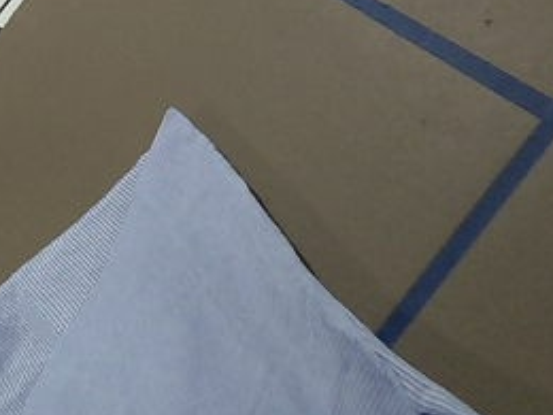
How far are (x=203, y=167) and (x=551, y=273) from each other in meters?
0.194

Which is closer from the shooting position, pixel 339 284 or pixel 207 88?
pixel 339 284

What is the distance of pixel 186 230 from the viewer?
1.719ft

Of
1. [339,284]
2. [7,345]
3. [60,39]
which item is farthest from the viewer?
[60,39]

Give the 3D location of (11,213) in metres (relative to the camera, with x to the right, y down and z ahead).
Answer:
(-0.171, 0.005, 0.625)

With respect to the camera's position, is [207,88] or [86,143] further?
[86,143]

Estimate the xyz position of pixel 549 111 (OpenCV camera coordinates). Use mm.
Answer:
(115, -41, 435)

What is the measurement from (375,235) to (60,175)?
0.233 metres

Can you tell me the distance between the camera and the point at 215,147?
53.8cm

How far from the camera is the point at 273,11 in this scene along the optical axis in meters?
0.549

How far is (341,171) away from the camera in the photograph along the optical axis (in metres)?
0.486

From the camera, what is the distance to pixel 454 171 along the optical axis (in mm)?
452

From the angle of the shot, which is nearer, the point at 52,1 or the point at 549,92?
the point at 549,92

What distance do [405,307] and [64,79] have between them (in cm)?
30.4

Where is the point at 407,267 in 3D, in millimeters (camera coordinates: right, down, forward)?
(57, 26, 449)

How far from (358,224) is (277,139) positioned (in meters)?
0.073

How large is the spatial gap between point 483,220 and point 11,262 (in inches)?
12.12

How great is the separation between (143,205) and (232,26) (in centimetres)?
11.5

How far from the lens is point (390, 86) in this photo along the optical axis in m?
0.487

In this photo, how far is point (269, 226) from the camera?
489 mm

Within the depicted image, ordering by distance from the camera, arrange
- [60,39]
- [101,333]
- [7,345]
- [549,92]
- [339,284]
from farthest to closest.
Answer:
[60,39], [7,345], [101,333], [339,284], [549,92]

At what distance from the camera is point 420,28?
19.20 inches

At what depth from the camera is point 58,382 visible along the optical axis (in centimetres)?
54.4
